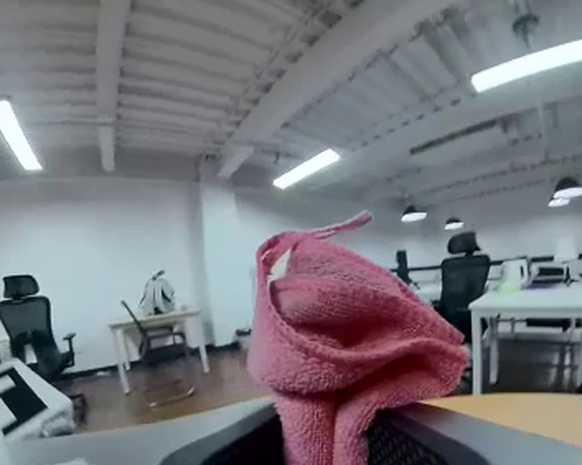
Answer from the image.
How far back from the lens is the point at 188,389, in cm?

224.8 cm, roughly.

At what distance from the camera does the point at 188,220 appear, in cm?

I'd say 380.7 cm.

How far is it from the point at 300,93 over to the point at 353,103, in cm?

I get 94.9 cm.

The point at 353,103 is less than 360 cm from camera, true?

yes

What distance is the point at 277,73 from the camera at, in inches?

It's roughly 92.9 in from the lens.

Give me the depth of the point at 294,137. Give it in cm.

357.6 cm or so.

